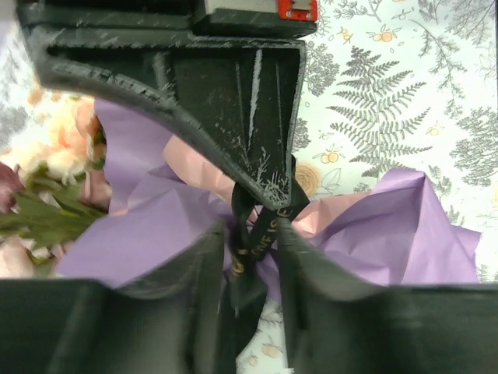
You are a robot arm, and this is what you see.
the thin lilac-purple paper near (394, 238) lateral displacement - 0.098 m to the right
